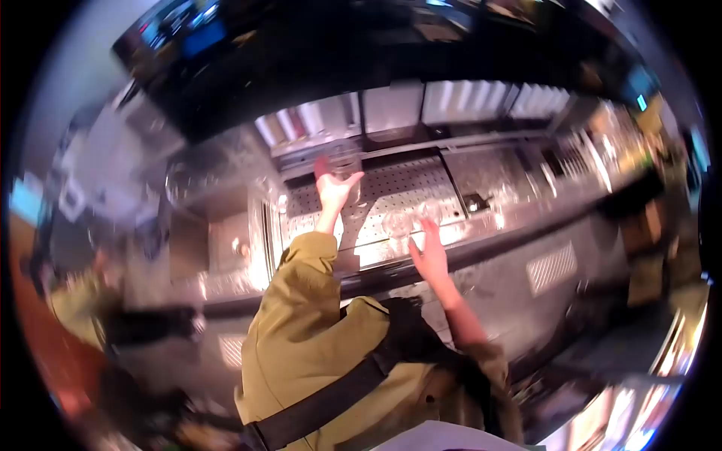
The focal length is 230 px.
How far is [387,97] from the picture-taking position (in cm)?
62.8

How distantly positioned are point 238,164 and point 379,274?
1020 mm

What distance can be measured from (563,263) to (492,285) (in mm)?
700

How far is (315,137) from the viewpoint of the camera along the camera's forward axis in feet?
2.06

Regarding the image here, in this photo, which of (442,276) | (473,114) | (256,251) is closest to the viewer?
(442,276)

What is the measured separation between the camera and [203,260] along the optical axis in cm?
92.6

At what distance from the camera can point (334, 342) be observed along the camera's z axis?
0.679ft

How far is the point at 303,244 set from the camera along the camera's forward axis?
44.2 cm

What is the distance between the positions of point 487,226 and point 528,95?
466 mm

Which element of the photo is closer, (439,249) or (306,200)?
(439,249)

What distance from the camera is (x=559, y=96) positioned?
53.9cm

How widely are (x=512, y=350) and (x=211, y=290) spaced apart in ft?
5.61

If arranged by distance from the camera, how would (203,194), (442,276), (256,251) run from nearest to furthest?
(442,276) → (256,251) → (203,194)

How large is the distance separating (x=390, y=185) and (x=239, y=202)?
2.485 feet

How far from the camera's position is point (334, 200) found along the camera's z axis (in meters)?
0.50

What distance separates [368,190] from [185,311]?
1.44 m

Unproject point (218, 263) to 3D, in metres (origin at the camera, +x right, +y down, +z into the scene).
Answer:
(-0.709, 0.180, 0.960)

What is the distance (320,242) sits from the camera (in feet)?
1.51

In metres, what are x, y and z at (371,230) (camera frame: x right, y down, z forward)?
(0.020, 0.010, 0.674)

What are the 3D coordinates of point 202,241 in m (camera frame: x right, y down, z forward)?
(-0.831, 0.077, 0.987)

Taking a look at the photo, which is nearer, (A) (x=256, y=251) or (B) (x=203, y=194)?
(A) (x=256, y=251)

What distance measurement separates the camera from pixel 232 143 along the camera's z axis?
0.72 metres
